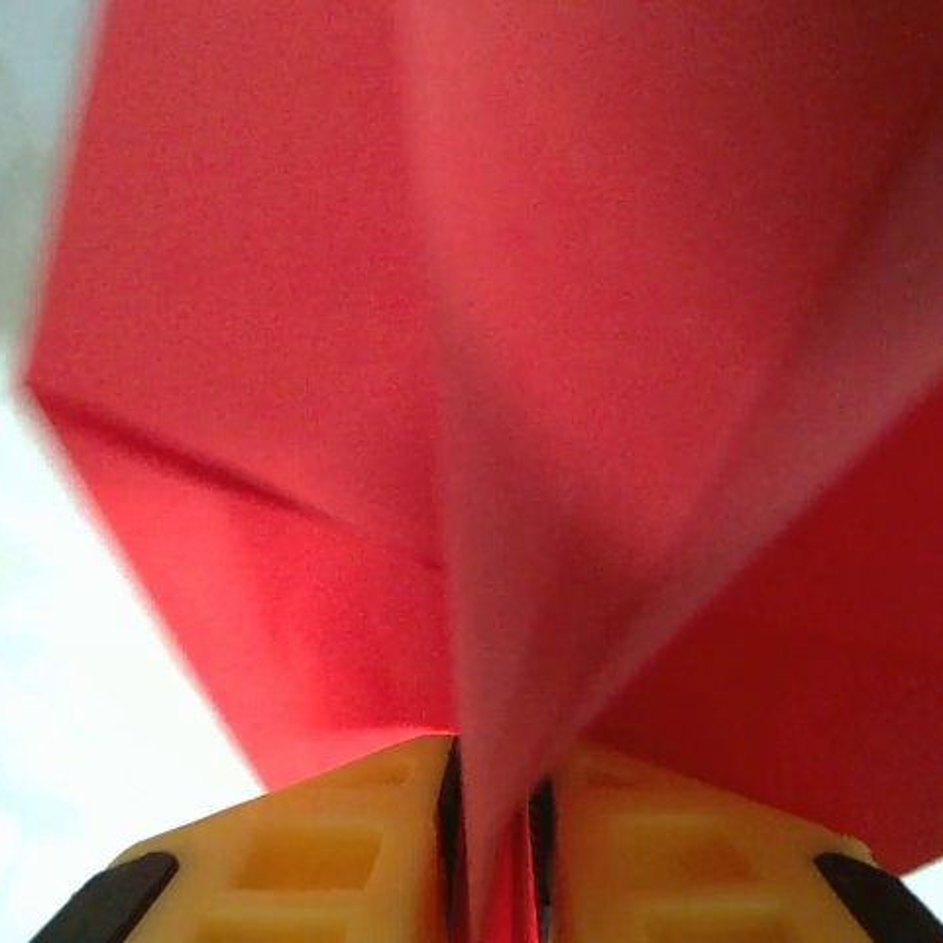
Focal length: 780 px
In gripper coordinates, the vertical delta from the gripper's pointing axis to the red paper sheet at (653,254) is 0.06 m up.
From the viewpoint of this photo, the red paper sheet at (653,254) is 0.08 m away.
